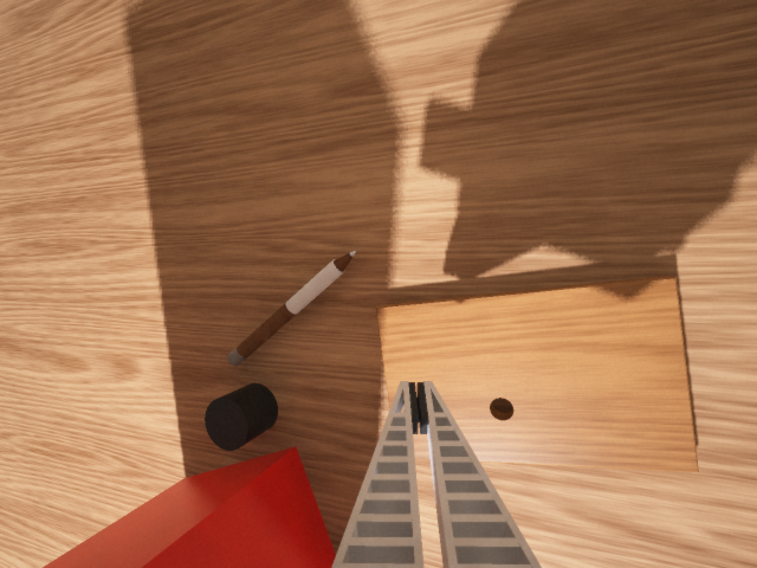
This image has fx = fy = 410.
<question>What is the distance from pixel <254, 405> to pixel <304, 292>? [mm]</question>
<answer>60 millimeters</answer>
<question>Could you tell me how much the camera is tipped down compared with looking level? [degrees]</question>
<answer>68°</answer>
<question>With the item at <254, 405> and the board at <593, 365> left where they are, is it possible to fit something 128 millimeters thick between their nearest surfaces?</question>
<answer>no</answer>
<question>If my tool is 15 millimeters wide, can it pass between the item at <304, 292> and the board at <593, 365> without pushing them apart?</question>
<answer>yes</answer>
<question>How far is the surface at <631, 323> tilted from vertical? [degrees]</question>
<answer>90°</answer>
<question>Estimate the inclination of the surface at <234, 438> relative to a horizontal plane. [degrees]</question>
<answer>0°</answer>
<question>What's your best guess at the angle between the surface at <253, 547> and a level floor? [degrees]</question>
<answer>90°</answer>
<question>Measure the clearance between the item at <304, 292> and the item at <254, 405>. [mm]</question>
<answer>11 millimeters</answer>
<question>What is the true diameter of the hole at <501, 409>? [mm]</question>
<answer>9 millimeters</answer>
